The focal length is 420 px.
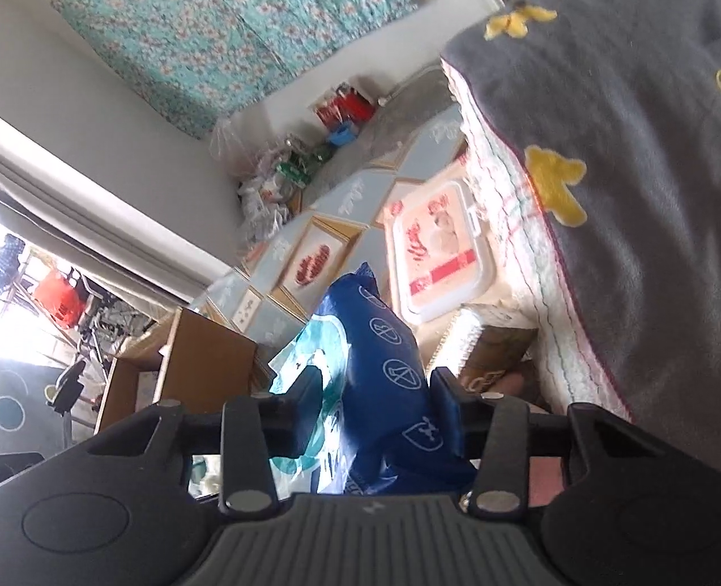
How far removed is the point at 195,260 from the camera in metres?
1.771

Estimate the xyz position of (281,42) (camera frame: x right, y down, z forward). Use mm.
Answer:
(-333, -1027, 1506)

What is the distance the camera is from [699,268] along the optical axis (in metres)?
0.166

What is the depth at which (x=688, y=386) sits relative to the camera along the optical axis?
147 mm

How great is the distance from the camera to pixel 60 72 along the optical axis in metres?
1.338

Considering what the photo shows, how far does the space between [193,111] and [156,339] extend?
1567 mm

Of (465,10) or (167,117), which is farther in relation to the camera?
(167,117)

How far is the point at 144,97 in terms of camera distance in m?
1.674

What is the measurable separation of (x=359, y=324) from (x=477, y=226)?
17.9 centimetres

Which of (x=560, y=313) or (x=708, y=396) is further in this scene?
(x=560, y=313)

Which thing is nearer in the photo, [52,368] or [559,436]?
[559,436]

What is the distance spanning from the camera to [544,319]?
0.219m

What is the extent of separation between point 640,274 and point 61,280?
2.510 meters

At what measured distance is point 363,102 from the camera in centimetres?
169.2

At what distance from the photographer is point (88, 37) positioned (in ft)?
4.512

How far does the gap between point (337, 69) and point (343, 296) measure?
5.761ft

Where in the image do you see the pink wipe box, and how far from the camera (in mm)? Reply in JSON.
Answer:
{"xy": [438, 252], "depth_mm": 307}

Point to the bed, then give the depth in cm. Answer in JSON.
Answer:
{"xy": [668, 171], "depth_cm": 19.4}

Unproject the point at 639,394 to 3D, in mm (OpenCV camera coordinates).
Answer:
(127, 48, 160)
